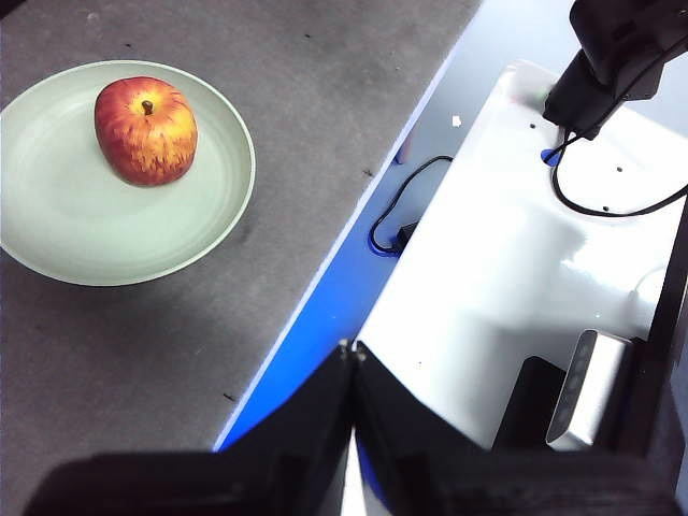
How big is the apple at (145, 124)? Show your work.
Physical span: about 7.7 cm
Edge pixels: (138, 76), (154, 184)
Apparent span = sqrt((154 - 138)^2 + (184 - 76)^2) = 109 px
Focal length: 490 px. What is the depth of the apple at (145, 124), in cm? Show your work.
Depth = focal length * physical span / apparent span = 490 * 7.7 / 109 = 34.6 cm
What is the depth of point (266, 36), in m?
0.47
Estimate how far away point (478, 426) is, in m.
0.36
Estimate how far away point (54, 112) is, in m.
0.39
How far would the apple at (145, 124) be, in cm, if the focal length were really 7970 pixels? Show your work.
Depth = focal length * physical span / apparent span = 7970 * 7.7 / 109 = 563.0 cm
